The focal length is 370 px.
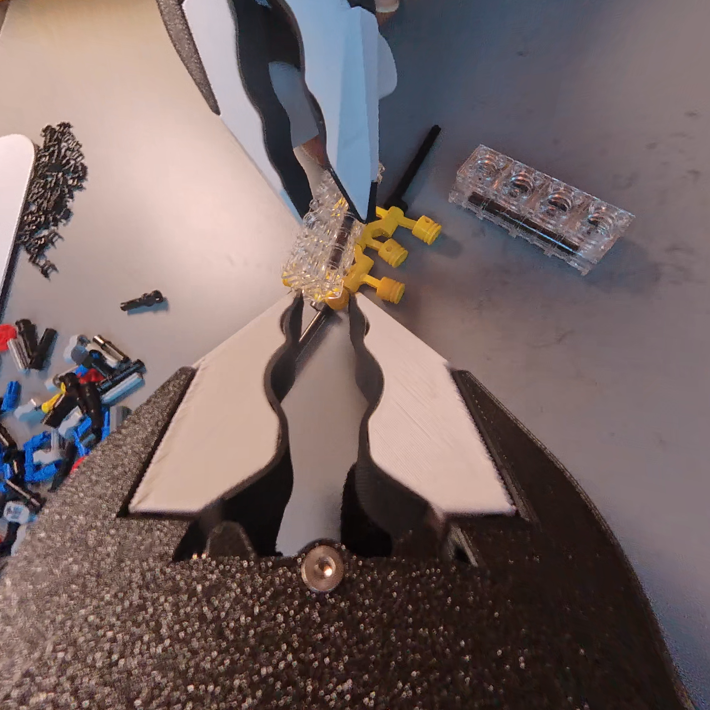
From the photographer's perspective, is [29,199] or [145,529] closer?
[145,529]

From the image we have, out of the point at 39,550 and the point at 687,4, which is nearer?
the point at 39,550

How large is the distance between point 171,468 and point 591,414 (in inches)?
5.67

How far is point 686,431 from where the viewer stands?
139 millimetres

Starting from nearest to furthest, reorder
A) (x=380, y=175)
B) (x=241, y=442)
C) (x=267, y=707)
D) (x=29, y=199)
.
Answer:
1. (x=267, y=707)
2. (x=241, y=442)
3. (x=380, y=175)
4. (x=29, y=199)

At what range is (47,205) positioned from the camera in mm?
216

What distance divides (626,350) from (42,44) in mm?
441

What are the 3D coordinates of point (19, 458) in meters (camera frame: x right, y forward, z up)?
(-0.172, 0.177, -0.052)

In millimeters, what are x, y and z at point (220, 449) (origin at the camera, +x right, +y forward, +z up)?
(-28, 73, -19)

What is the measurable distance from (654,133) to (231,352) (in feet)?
0.649

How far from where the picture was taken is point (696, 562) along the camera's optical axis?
131 mm

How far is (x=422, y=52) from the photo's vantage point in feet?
0.632

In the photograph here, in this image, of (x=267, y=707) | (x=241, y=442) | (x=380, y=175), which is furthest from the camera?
(x=380, y=175)

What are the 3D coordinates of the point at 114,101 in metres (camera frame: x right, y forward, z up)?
(-0.166, 0.230, 0.175)

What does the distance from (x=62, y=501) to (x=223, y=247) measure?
0.507ft

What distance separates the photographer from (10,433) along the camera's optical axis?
188mm

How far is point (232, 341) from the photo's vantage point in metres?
0.105

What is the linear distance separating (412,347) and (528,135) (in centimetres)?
13.7

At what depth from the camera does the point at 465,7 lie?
0.193 m

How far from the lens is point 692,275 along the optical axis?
0.487 ft

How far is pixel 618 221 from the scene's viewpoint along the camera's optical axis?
5.44 inches

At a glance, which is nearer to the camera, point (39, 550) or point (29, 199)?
point (39, 550)

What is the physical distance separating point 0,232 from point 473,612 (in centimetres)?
31.8
